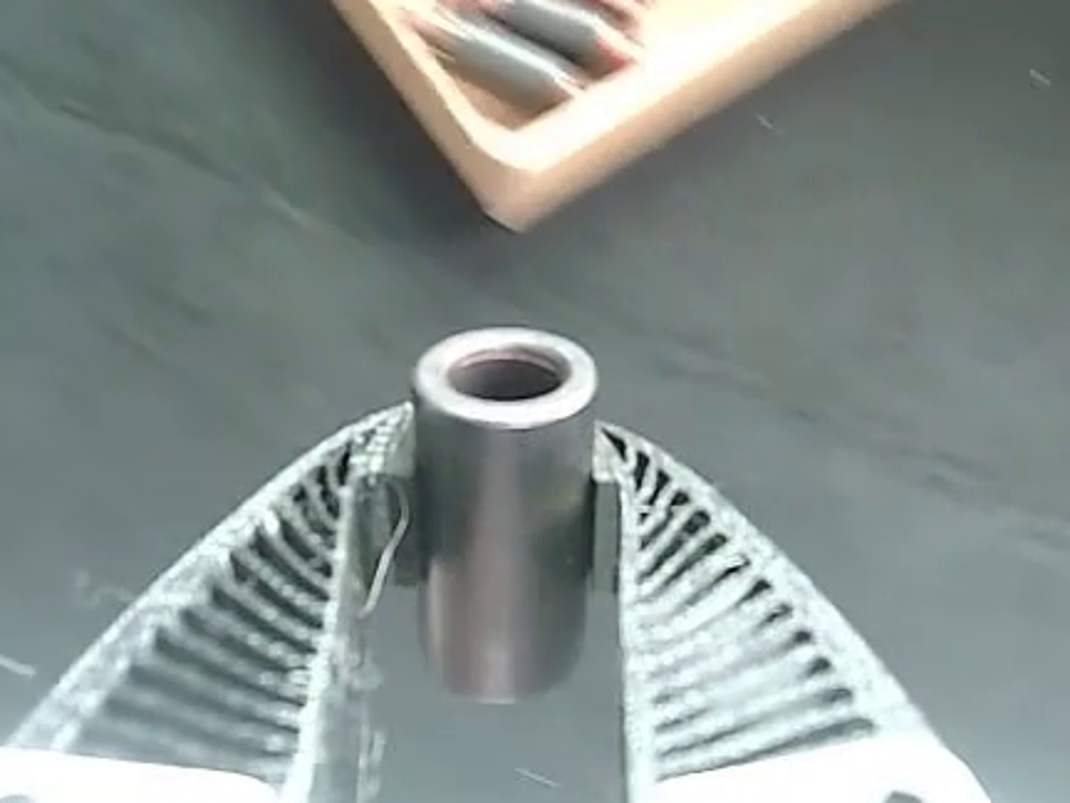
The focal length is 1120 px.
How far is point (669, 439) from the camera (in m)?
0.321
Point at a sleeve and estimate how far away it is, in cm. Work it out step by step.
Pixel: (504, 551)
Endpoints: (498, 702), (505, 328)
Span in the image = sqrt((505 - 498)**2 + (702 - 328)**2) = 374 px
True span ~ 4.4 cm
Distance from the camera = focal length * true span / span in the image = 1120 * 4.4 / 374 = 13.2 cm
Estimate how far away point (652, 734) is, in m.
0.087
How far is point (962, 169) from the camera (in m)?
0.364
